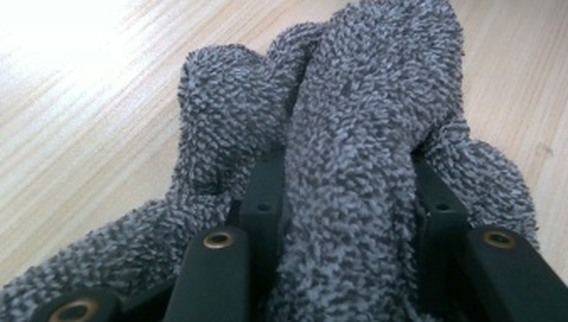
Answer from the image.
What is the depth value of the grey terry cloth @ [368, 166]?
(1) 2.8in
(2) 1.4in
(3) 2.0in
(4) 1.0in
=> 1
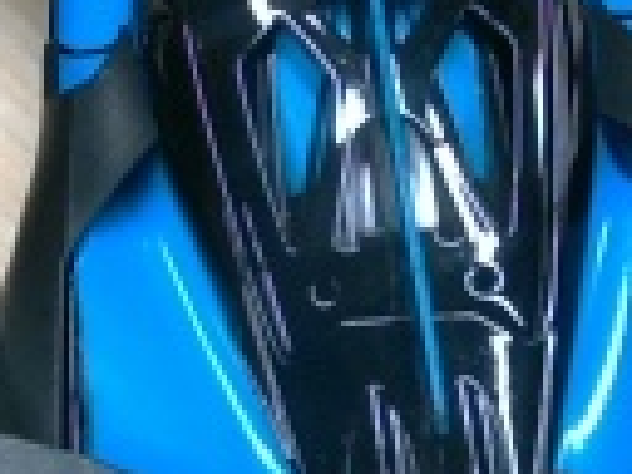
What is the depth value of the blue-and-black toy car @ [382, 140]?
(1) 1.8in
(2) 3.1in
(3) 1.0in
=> 2
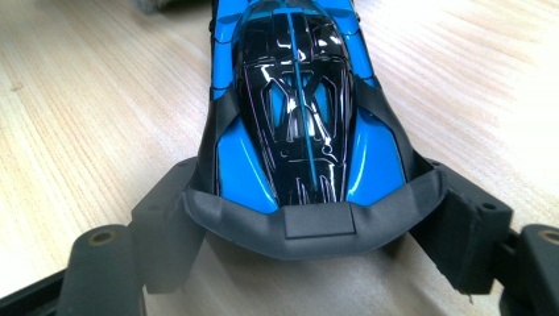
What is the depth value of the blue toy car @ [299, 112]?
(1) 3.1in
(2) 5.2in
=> 1
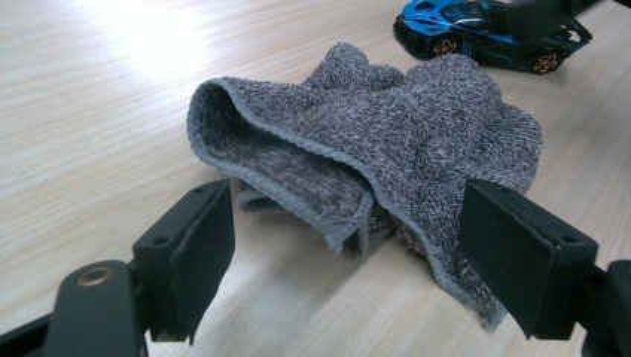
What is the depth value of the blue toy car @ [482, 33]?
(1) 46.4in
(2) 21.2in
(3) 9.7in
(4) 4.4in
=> 3
